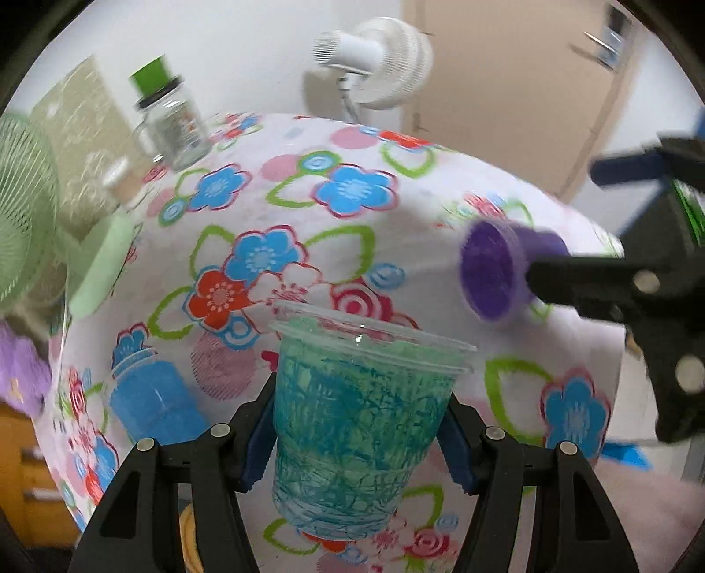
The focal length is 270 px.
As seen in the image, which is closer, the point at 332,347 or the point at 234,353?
the point at 332,347

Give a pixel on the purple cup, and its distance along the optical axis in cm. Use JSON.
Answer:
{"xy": [498, 269], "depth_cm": 16.1}

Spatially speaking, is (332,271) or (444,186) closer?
(332,271)

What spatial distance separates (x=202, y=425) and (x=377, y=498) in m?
0.14

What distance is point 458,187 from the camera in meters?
0.25

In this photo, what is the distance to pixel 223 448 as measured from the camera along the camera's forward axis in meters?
0.07

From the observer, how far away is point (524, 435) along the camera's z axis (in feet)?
0.51

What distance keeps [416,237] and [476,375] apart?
12.4cm

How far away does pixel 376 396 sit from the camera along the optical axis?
68 millimetres

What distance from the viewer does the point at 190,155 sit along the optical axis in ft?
0.98

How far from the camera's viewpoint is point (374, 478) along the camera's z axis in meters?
0.07

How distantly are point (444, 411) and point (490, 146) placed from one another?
4.330ft

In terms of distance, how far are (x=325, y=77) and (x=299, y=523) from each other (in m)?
0.92

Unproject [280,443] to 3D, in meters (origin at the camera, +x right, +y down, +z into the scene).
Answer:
(-0.025, 0.045, 0.079)

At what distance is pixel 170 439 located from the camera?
12.6 cm

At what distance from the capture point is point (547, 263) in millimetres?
72

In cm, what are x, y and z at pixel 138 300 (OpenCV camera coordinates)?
(-24.0, -0.7, 22.9)

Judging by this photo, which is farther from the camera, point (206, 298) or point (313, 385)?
point (206, 298)
